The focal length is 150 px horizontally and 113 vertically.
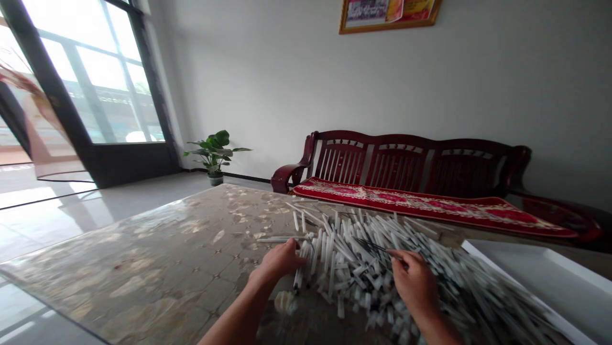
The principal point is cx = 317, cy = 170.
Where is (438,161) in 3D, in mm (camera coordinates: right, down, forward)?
(1043, -108, 1301)

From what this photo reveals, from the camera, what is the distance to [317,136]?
1.456 metres

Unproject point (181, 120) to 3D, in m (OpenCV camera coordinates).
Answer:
(-1.811, -0.875, 1.992)

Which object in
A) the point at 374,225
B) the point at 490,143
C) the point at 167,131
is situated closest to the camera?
the point at 374,225

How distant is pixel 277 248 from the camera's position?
34.5 centimetres

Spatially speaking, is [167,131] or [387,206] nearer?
[387,206]

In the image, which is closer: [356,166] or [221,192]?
[221,192]

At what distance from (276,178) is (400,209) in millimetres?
836

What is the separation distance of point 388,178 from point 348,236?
109.5 centimetres

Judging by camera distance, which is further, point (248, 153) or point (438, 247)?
point (248, 153)

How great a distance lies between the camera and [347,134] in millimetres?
1391

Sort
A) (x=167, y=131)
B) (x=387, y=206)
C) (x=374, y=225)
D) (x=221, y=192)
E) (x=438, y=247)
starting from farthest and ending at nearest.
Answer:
(x=167, y=131), (x=387, y=206), (x=221, y=192), (x=374, y=225), (x=438, y=247)

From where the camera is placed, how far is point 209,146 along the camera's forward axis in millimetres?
1609

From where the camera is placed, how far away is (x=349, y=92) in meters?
1.826

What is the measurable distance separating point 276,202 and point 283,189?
366mm

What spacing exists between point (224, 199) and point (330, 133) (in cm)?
111.8

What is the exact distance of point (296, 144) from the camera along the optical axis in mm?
1778

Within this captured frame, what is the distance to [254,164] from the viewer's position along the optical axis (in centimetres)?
190.2

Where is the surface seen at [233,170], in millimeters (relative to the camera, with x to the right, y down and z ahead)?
(-1057, 5, 1898)

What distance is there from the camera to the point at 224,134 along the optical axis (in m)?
1.610

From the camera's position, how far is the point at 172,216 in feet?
1.781

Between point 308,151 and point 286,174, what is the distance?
54.5 cm

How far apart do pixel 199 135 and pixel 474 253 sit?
2708mm
